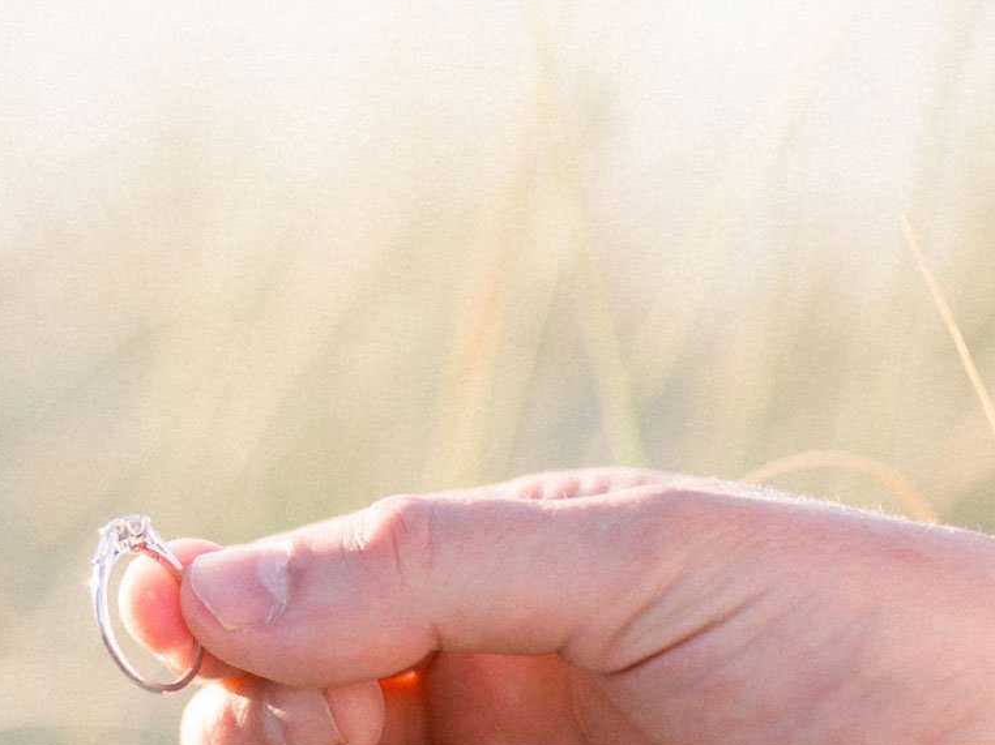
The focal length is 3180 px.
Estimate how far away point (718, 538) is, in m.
0.40
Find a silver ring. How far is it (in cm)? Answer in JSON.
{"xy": [102, 591], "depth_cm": 40.1}
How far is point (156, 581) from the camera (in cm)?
39.6
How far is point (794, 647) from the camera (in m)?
0.40
